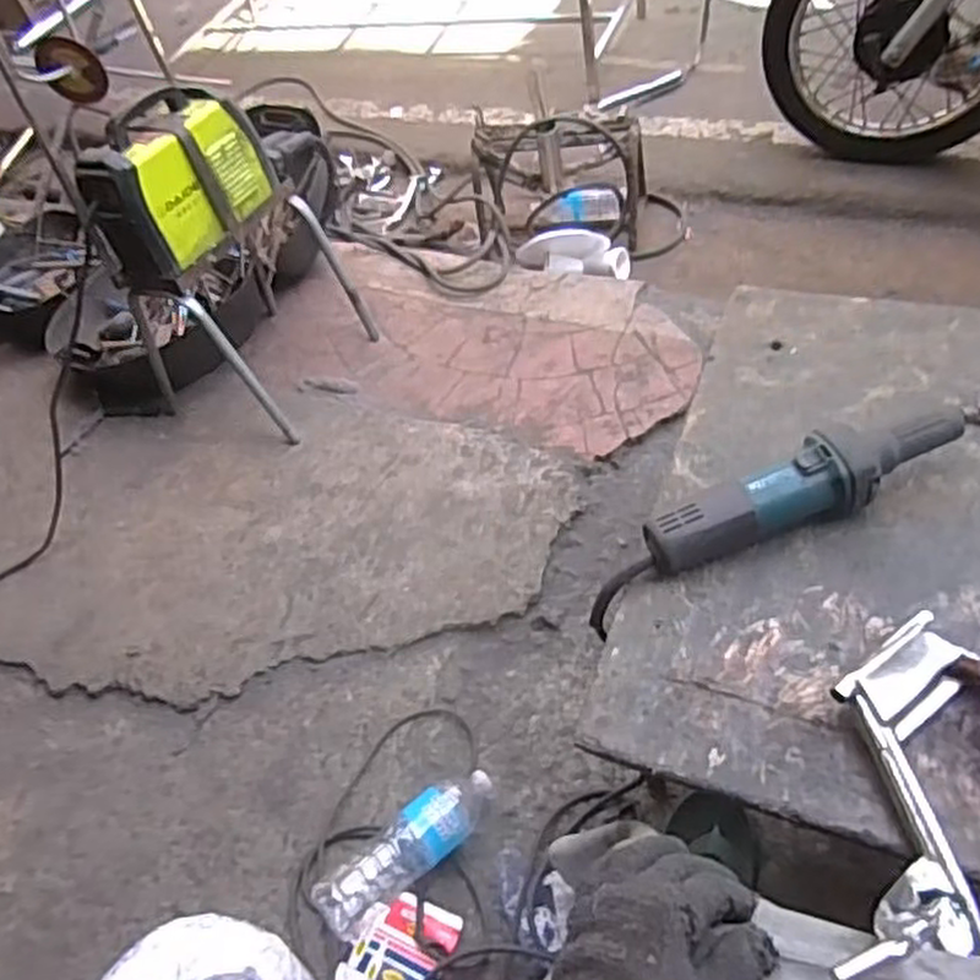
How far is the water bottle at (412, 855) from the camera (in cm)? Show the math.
Opposite edges: (323, 919), (489, 777)
Real size ≈ 27.5 cm
Size in the image = √((489 − 323)² + (919 − 777)²) = 218 px
Focal length ≈ 830 px
Distance = focal length × real size ÷ size in the image = 830 × 27.5 ÷ 218 = 104.7 cm
